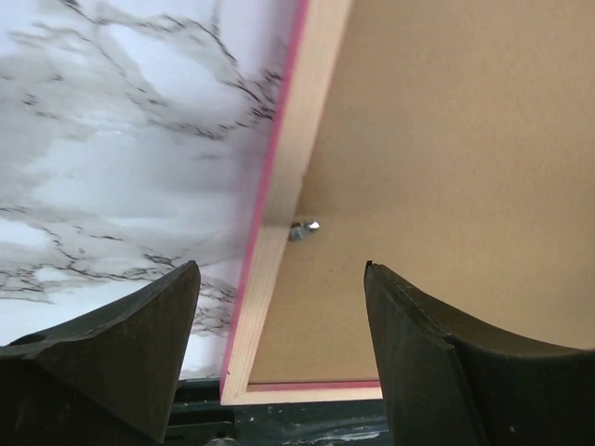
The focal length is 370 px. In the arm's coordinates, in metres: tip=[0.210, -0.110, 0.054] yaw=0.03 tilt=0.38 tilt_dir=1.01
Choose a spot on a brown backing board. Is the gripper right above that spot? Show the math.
Brown backing board: pixel (451, 176)
Where the gripper would land: (271, 226)
Gap right in the picture ≈ 0.097 m
Gap up in the picture ≈ 0.015 m
Picture right, in the arm's axes = (cos(yaw), sin(yaw)) = (cos(0.03), sin(0.03)) = (1.000, 0.030)
Picture up, in the arm's axes = (-sin(yaw), cos(yaw)) = (-0.030, 1.000)
Move = gap right * picture right + gap up * picture up = 0.097 * (1.000, 0.030) + 0.015 * (-0.030, 1.000) = (0.097, 0.018) m
Goal = tip + move = (0.210, -0.110) + (0.097, 0.018) = (0.307, -0.092) m
Length of the move = sqrt(0.097^2 + 0.018^2) = 0.099 m
Lined up (within 0.02 m)? 0.099 >= 0.02, so no
